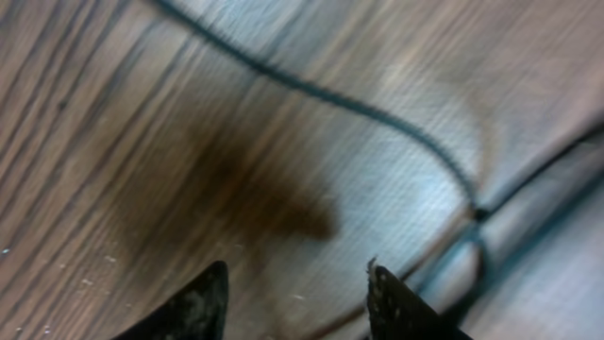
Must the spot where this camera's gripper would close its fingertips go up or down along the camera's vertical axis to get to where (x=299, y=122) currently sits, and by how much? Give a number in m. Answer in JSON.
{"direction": "up", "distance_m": 0.050}

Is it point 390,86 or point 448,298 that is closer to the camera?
point 390,86

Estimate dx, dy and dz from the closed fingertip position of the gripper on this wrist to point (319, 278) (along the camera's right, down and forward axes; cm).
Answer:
(0.7, 0.8, 2.4)

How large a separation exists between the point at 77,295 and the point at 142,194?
0.048 metres

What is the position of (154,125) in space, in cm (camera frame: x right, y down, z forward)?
(-4.8, -1.5, 9.8)

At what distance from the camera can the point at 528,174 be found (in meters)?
0.115

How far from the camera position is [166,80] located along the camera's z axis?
95 mm

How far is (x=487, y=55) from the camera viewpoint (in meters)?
0.101

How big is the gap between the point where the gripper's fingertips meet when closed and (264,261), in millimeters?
24

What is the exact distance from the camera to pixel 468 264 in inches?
4.86

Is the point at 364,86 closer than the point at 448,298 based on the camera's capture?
Yes

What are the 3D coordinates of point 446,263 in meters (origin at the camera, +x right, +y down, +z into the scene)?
(0.058, 0.037, 0.122)

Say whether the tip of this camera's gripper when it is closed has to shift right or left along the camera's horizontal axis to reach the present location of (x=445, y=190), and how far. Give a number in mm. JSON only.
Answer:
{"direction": "right", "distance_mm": 54}

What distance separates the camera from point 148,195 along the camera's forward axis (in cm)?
10.4

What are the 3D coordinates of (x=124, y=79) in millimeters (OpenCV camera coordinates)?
(-55, -28, 93)

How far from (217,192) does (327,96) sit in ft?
0.162

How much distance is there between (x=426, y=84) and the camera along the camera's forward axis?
10.2 centimetres

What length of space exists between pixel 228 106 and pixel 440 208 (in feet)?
0.278

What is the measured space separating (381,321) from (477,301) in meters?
0.073

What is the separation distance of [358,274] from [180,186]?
0.074 metres

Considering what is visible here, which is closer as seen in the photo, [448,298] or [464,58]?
[464,58]

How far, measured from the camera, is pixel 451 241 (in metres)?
0.120

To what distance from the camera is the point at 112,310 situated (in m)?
0.114

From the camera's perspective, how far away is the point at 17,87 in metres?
0.091

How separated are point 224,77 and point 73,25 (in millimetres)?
45
